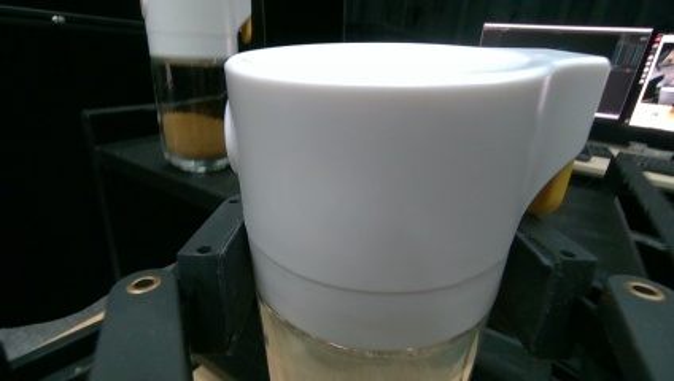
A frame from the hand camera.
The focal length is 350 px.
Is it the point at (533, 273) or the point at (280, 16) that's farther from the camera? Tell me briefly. That would be the point at (280, 16).
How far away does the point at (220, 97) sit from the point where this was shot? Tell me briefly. 10 inches, roughly.
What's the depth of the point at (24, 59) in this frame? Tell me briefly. It's roughly 31 inches from the lens.
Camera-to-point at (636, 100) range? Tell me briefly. 73 inches from the camera.
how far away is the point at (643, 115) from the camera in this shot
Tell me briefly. Depth: 73 inches.
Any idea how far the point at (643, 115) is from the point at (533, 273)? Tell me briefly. About 96 inches, straight-line.
